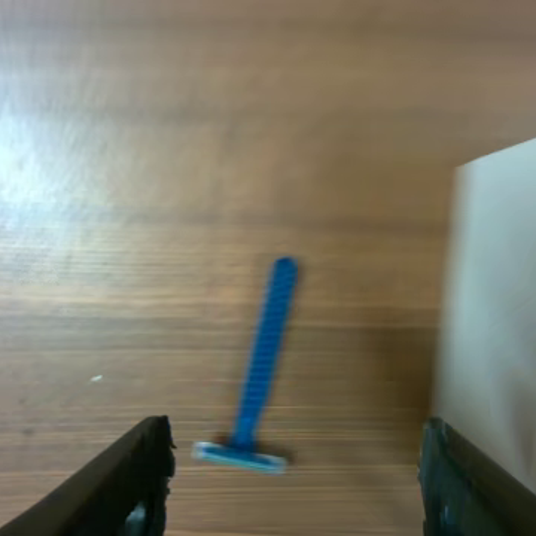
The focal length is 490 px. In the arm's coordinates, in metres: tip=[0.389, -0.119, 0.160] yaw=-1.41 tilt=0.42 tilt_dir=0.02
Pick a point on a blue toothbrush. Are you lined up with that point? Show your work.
Blue toothbrush: pixel (235, 454)
Spot straight below the gripper: (277, 320)
Offset right in the image ≈ -0.022 m
Offset up in the image ≈ -0.073 m
Image right, in the arm's axes = (cos(yaw), sin(yaw)) = (cos(-1.41), sin(-1.41)) = (0.160, -0.987)
Image up, in the arm's axes = (-sin(yaw), cos(yaw)) = (0.987, 0.160)
Move = offset right × image right + offset up × image up = -0.022 × (0.160, -0.987) + (-0.073) × (0.987, 0.160) = (-0.076, 0.010) m
Target = tip + move = (0.389, -0.119) + (-0.076, 0.010) = (0.313, -0.109) m
Length of the move = √((-0.076)² + 0.010²) = 0.077 m
Lined up (within 0.02 m)? 0.077 ≥ 0.02, so no
